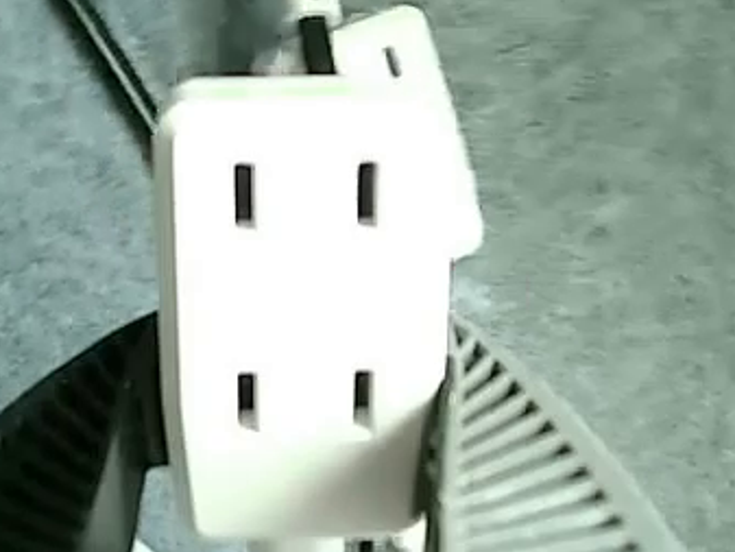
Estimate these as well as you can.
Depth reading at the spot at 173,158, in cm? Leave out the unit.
10.1

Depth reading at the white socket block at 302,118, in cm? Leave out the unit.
10.1

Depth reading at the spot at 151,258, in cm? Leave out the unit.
18.9

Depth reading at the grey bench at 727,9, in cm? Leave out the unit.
21.4

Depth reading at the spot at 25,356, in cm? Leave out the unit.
18.6

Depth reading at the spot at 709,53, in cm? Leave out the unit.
21.4

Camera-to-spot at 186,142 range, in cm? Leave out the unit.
10.0

